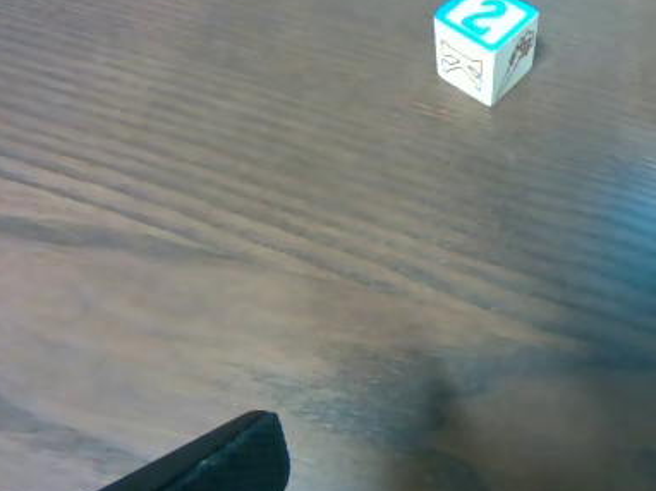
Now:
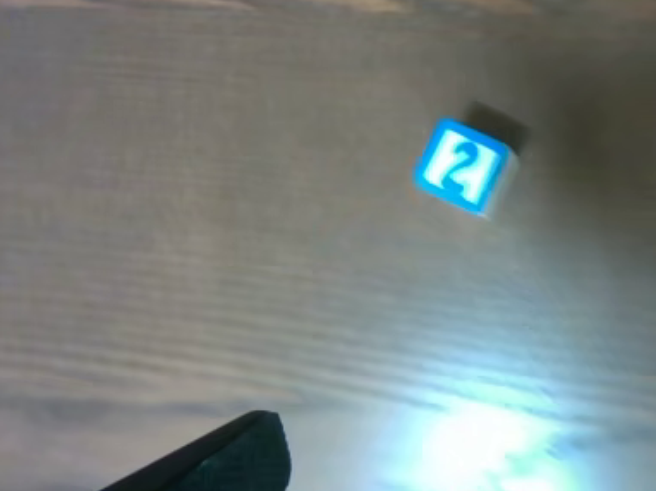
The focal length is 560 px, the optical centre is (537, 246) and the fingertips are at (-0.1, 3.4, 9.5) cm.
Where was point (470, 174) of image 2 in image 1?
[495, 23]
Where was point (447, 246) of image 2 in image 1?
[437, 120]
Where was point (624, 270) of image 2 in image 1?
[626, 180]
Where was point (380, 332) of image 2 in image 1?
[331, 188]
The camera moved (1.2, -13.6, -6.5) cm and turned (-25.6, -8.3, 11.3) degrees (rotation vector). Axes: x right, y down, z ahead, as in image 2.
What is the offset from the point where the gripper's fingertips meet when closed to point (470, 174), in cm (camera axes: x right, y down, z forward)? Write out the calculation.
Same point in image 1: (495, 23)
Lens distortion: small
Without the rotation = (495, 23) rotated by (25.6, 8.3, -11.3) degrees = (488, -345)
Parallax in y = -345 - 174 = -519 px
Pixels from centre = -345 - 246 = -591 px
Depth = (focal length * move down - pixels from centre * move ahead) / parallax = (560 * (-13.6) - (-591) * (-6.5)) / (-519) = (-7616 - 3841.5) / (-519) = -11457.5 / (-519) = 22.1 cm
Right of the camera = (x - centre x) * depth / focal length = (470 - 537) * 22.1 / 560 = -2.6 cm
Down from the camera = (y - centre y) * depth / focal length = (174 - 246) * 22.1 / 560 = -2.8 cm
From the fingertips = (right, down, depth) - fingertips = (-2.6, -2.8, 22.1) - (-0.1, 3.4, 9.5) = (-2.5, -6.2, 12.6) cm
Between the fingers? no
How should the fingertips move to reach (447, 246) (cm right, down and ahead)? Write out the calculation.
Same point in image 1: (437, 120)
Lens distortion: small
Without the rotation = (437, 120) rotated by (25.6, 8.3, -11.3) degrees = (451, -166)
Parallax in y = -166 - 246 = -412 px
Pixels from centre = -166 - 246 = -412 px
Depth = (focal length * move down - pixels from centre * move ahead) / parallax = (560 * (-13.6) - (-412) * (-6.5)) / (-412) = (-7616 - 2678) / (-412) = -10294 / (-412) = 25.0 cm
Right of the camera = (x - centre x) * depth / focal length = (447 - 537) * 25.0 / 560 = -4.0 cm
Down from the camera = (y - centre y) * depth / focal length = (246 - 246) * 25.0 / 560 = 0.0 cm
From the fingertips = (right, down, depth) - fingertips = (-4.0, 0.0, 25.0) - (-0.1, 3.4, 9.5) = (-3.9, -3.4, 15.5) cm
Between the fingers? no
